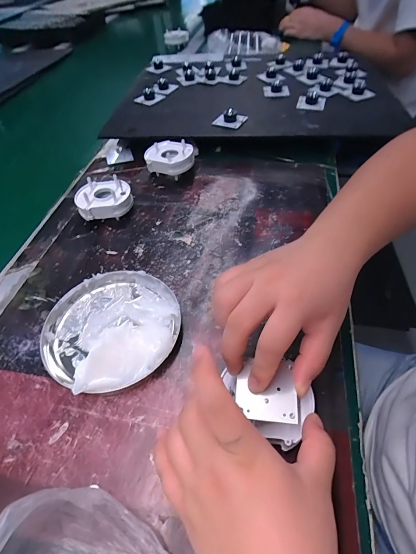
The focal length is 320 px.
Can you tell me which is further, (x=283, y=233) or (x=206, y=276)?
(x=283, y=233)

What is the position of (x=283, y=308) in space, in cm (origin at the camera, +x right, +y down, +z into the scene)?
(4.9, 2.1, 20.7)

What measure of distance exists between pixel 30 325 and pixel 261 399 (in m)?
0.241

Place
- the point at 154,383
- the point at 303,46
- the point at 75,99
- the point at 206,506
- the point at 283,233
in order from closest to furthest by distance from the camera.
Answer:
the point at 206,506, the point at 154,383, the point at 283,233, the point at 75,99, the point at 303,46

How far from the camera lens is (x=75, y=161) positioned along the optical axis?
0.834 m

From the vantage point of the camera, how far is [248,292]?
0.704 feet

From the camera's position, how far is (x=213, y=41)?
2.829 ft

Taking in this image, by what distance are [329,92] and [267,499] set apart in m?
0.629

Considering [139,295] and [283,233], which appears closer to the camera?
[139,295]

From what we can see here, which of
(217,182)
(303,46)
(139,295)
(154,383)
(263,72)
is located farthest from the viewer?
(303,46)

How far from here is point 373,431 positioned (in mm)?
375

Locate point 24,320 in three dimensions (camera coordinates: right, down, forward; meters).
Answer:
(-0.188, 0.045, 0.323)

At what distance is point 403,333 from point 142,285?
0.718 metres

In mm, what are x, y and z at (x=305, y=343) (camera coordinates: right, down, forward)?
(70, 48, 226)

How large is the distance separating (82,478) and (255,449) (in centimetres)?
14.3

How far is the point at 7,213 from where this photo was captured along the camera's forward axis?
82.2cm

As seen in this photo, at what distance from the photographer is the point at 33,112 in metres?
0.727

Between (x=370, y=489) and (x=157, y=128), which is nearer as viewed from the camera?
(x=370, y=489)

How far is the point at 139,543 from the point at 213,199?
0.369m

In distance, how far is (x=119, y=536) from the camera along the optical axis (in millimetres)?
202

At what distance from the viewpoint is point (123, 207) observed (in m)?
0.409

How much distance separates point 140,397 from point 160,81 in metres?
0.594

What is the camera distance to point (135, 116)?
53.7 cm
